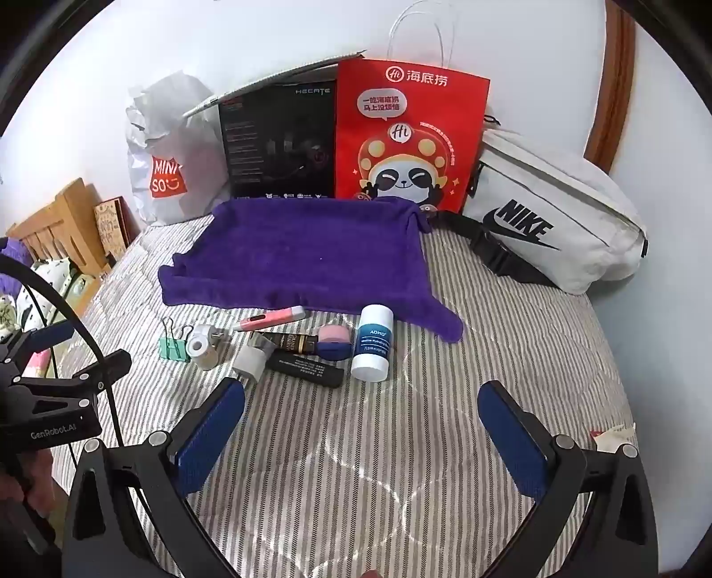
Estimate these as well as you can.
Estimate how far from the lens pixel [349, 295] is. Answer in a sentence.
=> Pixel [349, 295] lies at roughly 11.8 in from the camera.
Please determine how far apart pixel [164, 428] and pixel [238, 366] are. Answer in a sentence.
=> Measured in 3D, the distance from pixel [164, 428] to pixel [238, 366] is 4.6 in.
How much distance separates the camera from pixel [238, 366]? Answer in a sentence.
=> From the viewpoint of this photo, pixel [238, 366] is 9.7 in away.
